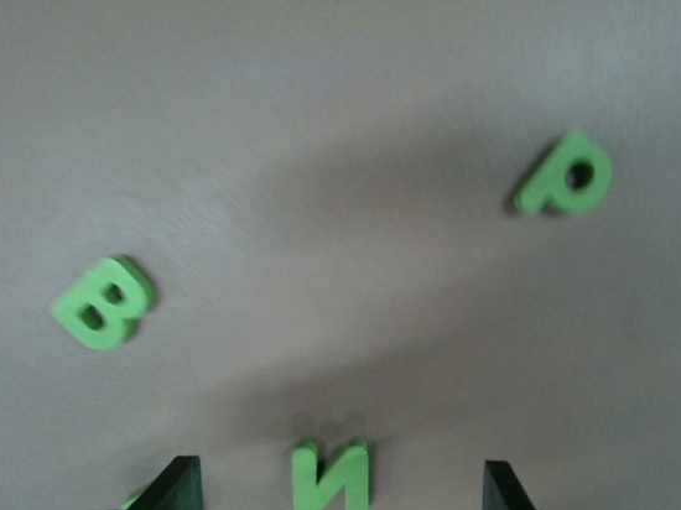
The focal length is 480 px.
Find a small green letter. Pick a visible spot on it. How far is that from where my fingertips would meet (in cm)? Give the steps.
Where the fingertips would meet: pixel (342, 483), depth: about 16.4 cm
Small green letter: pixel (100, 310), depth: about 16.9 cm
Forward = object depth - fingertip depth = 16.9 - 16.4 = 0.5 cm
Right of the fingertips: about -8.6 cm
Down from the fingertips: about -6.0 cm
Total distance = sqrt(forward^2 + right^2 + down^2) = sqrt(0.5^2 + (-8.6)^2 + (-6.0)^2) = 10.5 cm
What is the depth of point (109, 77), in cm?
16.1
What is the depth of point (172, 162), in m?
0.17
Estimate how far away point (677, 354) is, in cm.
19.4
